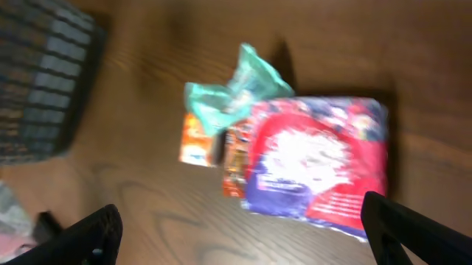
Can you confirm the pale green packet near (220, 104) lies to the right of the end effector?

no

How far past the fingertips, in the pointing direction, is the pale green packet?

approx. 20.5cm

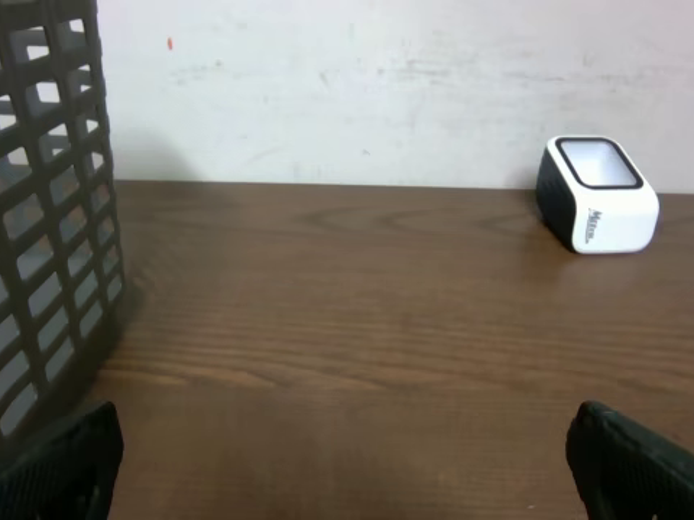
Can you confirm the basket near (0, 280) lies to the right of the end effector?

no

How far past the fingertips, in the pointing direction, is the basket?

approx. 11.4cm

